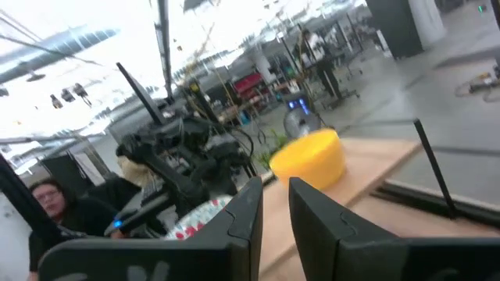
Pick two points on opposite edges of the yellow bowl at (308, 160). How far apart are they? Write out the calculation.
True size ≈ 10.3 cm
Opposite edges: (278, 177), (341, 151)
Size in pixels = √((341 − 278)² + (177 − 151)²) = 68 px
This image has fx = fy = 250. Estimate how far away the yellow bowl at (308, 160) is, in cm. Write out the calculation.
Depth = focal length × true size ÷ size in pixels = 250 × 10.3 ÷ 68 = 37.9 cm
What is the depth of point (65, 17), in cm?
296.4
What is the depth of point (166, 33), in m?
3.475
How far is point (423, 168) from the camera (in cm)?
193.4
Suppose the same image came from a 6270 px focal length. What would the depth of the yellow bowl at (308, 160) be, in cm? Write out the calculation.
Depth = focal length × true size ÷ size in pixels = 6270 × 10.3 ÷ 68 = 949.7 cm
